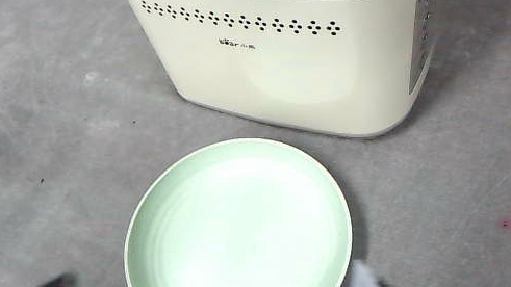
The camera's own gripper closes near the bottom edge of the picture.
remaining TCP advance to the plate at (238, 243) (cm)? 26.0cm
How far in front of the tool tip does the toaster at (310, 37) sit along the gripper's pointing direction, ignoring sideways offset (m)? 0.236m
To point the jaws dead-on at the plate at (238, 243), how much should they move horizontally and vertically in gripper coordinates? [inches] right: 0.7in, down: 4.8in
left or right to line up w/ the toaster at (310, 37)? right
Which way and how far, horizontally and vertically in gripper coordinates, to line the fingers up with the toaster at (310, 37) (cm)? right: 6.5cm, up: 5.4cm
